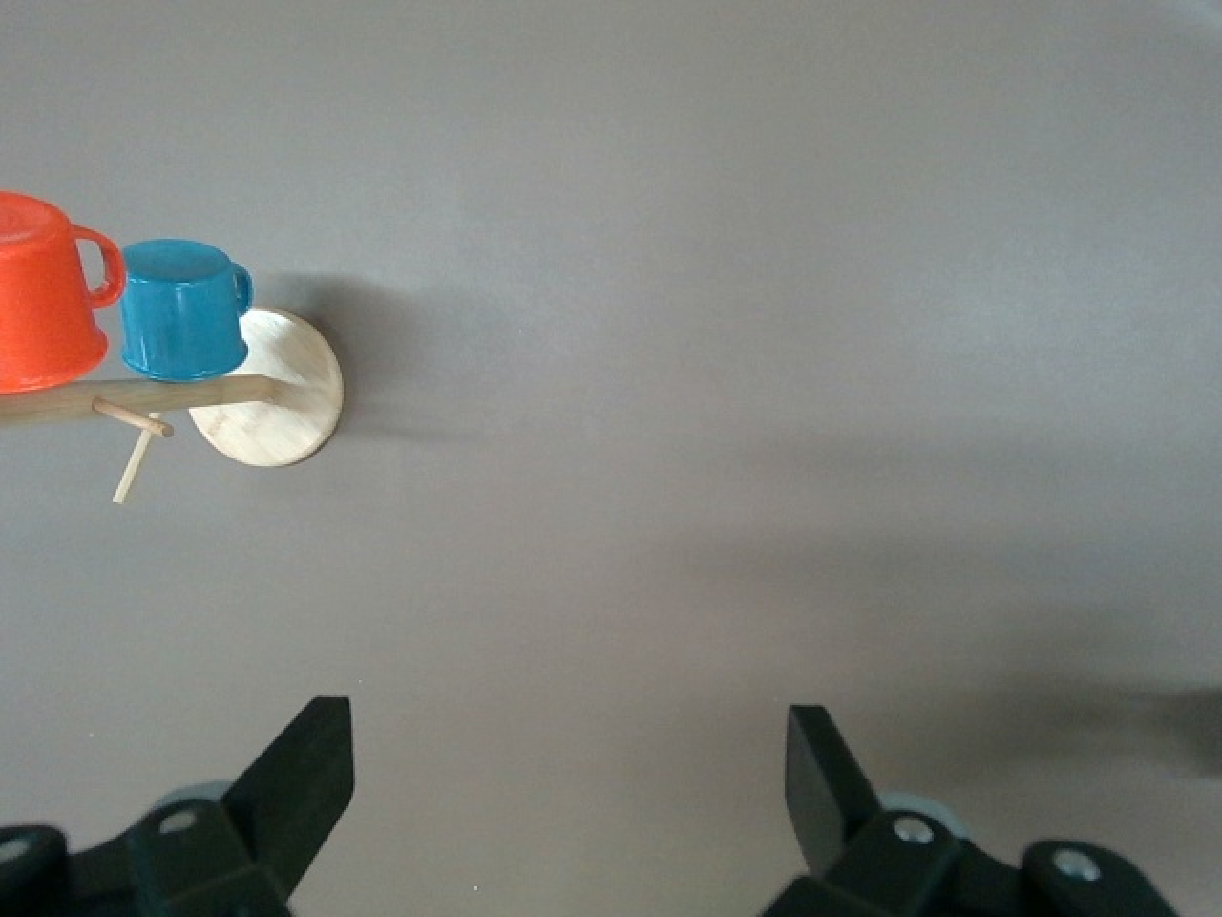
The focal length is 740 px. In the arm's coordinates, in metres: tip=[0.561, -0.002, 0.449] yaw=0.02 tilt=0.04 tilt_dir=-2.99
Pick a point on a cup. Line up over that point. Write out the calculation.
Cup: pixel (188, 295)
Where the gripper would land: (626, 491)
Gap right in the image: about -0.258 m
Gap up in the image: about 0.144 m
Image right, in the arm's axes = (cos(yaw), sin(yaw)) = (cos(0.02), sin(0.02)) = (1.000, 0.020)
Image up, in the arm's axes = (-sin(yaw), cos(yaw)) = (-0.020, 1.000)
Move = gap right * image right + gap up * image up = -0.258 * (1.000, 0.020) + 0.144 * (-0.020, 1.000) = (-0.261, 0.139) m
Goal = tip + move = (0.561, -0.002) + (-0.261, 0.139) = (0.300, 0.137) m
Distance to move = sqrt((-0.261)^2 + 0.139^2) = 0.296 m
Lined up to begin with (within 0.02 m)? 0.296 >= 0.02, so no
